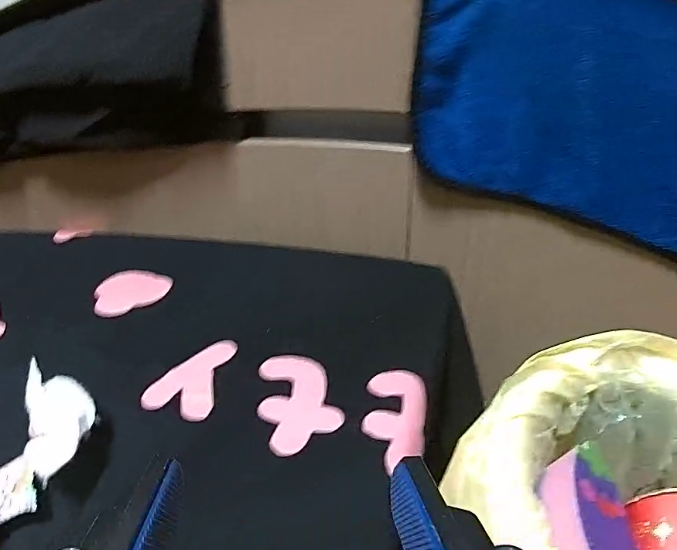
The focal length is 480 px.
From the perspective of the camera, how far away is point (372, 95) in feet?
1.14

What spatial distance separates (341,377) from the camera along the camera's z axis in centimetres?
27.6

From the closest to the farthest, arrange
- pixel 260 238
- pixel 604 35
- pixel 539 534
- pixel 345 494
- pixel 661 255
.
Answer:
1. pixel 539 534
2. pixel 345 494
3. pixel 604 35
4. pixel 661 255
5. pixel 260 238

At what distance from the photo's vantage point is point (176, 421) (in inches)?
9.73

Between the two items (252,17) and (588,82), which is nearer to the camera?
(588,82)

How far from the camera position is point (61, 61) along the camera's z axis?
1.136 ft

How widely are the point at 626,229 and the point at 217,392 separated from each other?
32.6cm

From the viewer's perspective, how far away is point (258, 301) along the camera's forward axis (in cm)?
34.8

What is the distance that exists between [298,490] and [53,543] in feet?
0.42

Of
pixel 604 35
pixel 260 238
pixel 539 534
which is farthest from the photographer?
pixel 260 238

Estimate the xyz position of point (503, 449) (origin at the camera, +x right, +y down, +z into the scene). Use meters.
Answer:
(0.081, 0.081, 0.209)

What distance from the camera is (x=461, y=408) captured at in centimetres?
40.3

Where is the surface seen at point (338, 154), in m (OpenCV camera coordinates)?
(0.001, -0.098, 0.378)

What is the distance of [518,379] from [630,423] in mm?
106

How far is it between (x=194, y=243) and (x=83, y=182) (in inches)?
6.24

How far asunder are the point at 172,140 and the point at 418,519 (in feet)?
1.28

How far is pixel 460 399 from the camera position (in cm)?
39.9

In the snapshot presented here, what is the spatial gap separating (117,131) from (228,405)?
0.919ft

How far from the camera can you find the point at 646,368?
0.874 ft

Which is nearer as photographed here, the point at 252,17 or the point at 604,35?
the point at 604,35

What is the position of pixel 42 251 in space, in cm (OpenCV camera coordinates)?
(-32.0, -3.5, 45.1)

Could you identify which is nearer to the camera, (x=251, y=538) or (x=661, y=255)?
(x=251, y=538)

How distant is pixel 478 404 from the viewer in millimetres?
436
